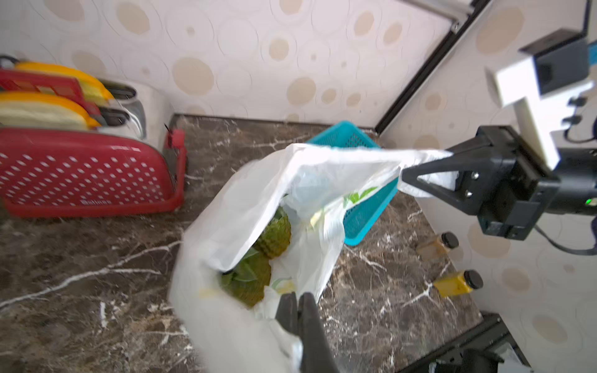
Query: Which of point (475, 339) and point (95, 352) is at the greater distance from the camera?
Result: Point (475, 339).
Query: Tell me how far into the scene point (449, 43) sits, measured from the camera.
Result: 0.681 m.
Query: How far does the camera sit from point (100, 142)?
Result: 0.308 m.
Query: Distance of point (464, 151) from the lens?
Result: 0.210 m.
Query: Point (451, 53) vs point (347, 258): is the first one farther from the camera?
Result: Yep.
